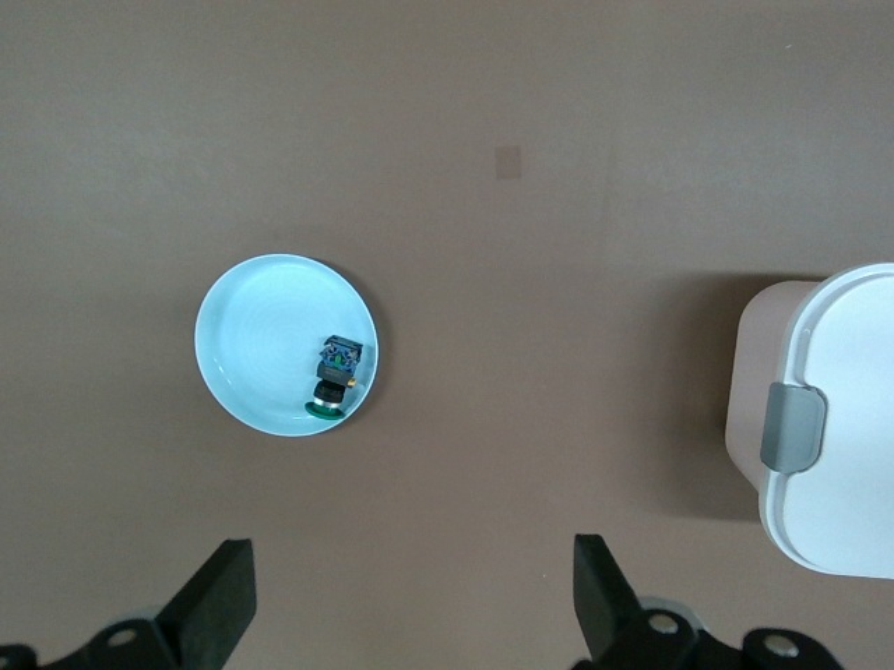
(1) check: width of the light-blue plate < 10 cm? Reply YES or NO.
Solution: NO
(2) What is the depth value of the light-blue plate (centimetres)?
Solution: About 55 cm
